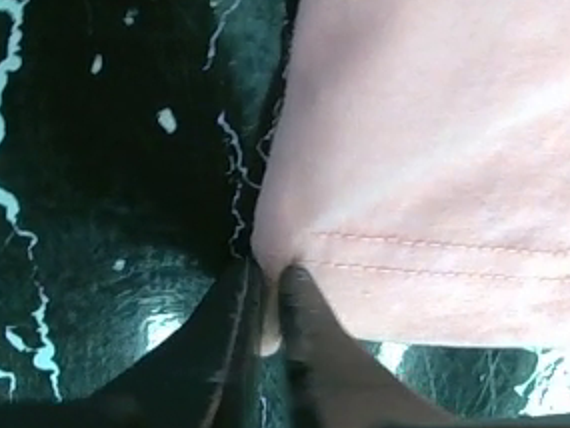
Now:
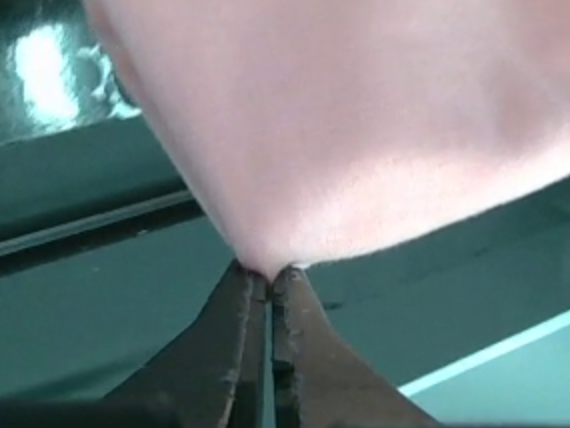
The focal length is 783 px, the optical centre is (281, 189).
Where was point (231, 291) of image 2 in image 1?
on the gripper
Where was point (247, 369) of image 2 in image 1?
on the gripper
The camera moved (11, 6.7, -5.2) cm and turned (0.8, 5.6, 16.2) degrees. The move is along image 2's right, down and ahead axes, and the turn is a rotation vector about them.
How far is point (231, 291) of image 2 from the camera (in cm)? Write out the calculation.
Same point in image 1: it moves with the camera, so can't triangulate
Depth ≈ 12.8 cm
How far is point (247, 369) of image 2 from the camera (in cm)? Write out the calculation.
Same point in image 1: it moves with the camera, so can't triangulate
Depth ≈ 9.4 cm
